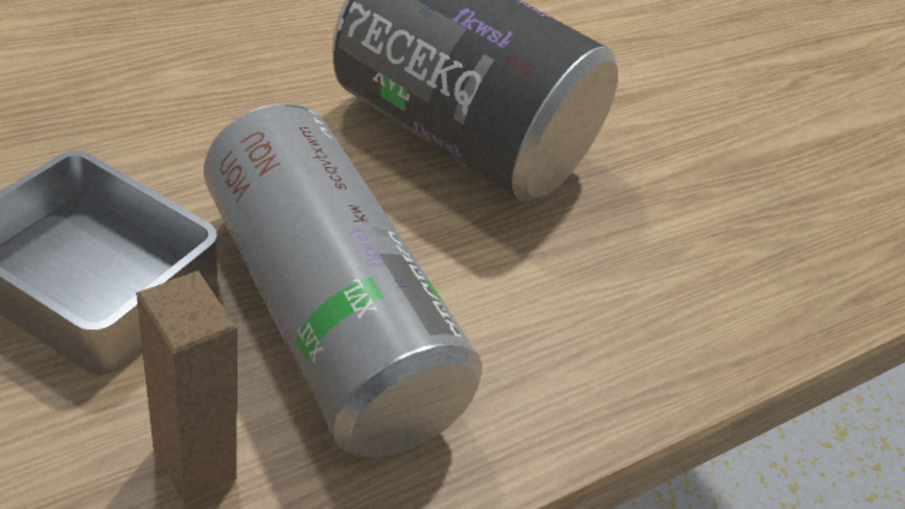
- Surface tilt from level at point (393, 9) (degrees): 43
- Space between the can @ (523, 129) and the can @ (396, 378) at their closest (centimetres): 4.0
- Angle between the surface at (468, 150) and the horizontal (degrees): 75
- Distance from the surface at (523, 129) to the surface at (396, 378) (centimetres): 13.4
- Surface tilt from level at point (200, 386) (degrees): 90
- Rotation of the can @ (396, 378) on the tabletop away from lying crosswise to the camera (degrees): 62
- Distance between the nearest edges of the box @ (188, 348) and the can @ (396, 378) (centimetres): 2.7
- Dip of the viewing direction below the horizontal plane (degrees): 44
